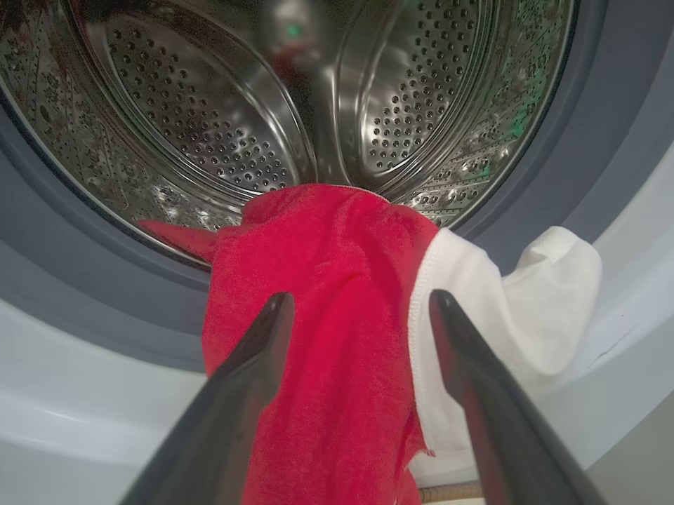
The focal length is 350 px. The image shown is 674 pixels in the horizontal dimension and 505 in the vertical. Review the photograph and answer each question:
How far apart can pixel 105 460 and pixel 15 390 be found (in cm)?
7.3

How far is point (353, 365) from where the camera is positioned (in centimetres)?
18.0

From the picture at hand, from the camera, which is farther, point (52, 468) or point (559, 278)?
point (52, 468)

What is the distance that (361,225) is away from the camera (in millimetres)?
194

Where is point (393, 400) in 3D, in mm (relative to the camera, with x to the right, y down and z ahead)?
(29, 75, 175)

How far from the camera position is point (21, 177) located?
0.589 feet

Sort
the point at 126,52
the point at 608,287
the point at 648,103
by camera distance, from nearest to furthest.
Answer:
the point at 648,103 < the point at 608,287 < the point at 126,52

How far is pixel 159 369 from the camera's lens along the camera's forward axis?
0.705ft

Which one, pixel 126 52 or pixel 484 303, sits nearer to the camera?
pixel 484 303

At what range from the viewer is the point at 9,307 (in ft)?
0.58

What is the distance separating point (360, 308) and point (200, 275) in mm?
134

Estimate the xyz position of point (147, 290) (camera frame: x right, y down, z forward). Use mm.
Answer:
(-116, 24, 217)

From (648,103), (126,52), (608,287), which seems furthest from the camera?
(126,52)

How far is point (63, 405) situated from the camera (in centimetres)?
22.2

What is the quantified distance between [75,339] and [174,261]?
0.08 metres

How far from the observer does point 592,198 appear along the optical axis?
157 millimetres

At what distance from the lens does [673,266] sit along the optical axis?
7.15 inches

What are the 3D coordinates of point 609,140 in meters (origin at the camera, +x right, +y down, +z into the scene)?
(0.124, -0.051, 0.146)

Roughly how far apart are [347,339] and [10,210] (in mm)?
176

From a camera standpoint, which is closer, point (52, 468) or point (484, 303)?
point (484, 303)

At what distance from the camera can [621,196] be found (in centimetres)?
15.5

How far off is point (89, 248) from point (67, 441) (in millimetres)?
128

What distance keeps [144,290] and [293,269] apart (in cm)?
9.5
